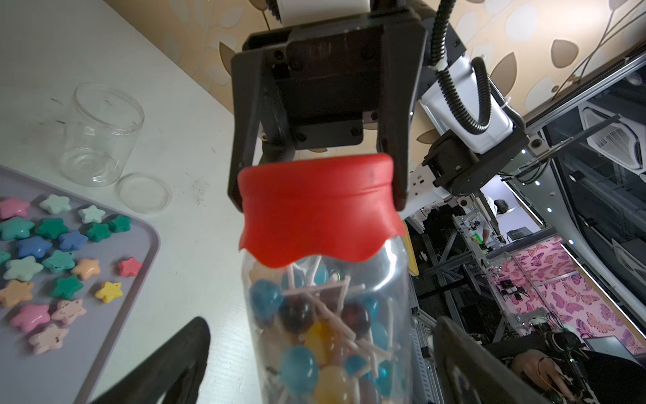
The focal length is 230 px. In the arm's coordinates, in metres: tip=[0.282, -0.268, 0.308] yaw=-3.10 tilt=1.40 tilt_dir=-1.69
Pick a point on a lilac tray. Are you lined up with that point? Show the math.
Lilac tray: pixel (55, 376)
Going straight down, the gripper lands at: (322, 328)
Gap right in the picture ≈ -0.077 m
Gap up in the picture ≈ 0.024 m (measured in the arm's xy plane; from this camera angle, the point appears below the landing spot)
Picture right, in the arm's axes = (cos(yaw), sin(yaw)) = (cos(-3.10), sin(-3.10)) = (-0.999, -0.042)
Picture up, in the arm's axes = (-sin(yaw), cos(yaw)) = (0.042, -0.999)
Move = gap right · picture right + gap up · picture up = -0.077 · (-0.999, -0.042) + 0.024 · (0.042, -0.999) = (0.078, -0.021) m
New position = tip + move = (0.282, -0.268) + (0.078, -0.021) = (0.360, -0.289) m
Length of the move = √(0.078² + (-0.021)²) = 0.081 m
Lined up (within 0.02 m)? 0.081 ≥ 0.02, so no
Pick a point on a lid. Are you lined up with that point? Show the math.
Lid: pixel (144, 192)
Going straight down, the gripper lands at: (322, 328)
Gap right in the picture ≈ -0.121 m
Gap up in the picture ≈ 0.241 m
Picture right, in the arm's axes = (cos(yaw), sin(yaw)) = (cos(-3.10), sin(-3.10)) = (-0.999, -0.042)
Picture up, in the arm's axes = (-sin(yaw), cos(yaw)) = (0.042, -0.999)
Move = gap right · picture right + gap up · picture up = -0.121 · (-0.999, -0.042) + 0.241 · (0.042, -0.999) = (0.131, -0.236) m
New position = tip + move = (0.282, -0.268) + (0.131, -0.236) = (0.413, -0.504) m
Length of the move = √(0.131² + (-0.236)²) = 0.270 m
Lined up (within 0.02 m)? 0.270 ≥ 0.02, so no
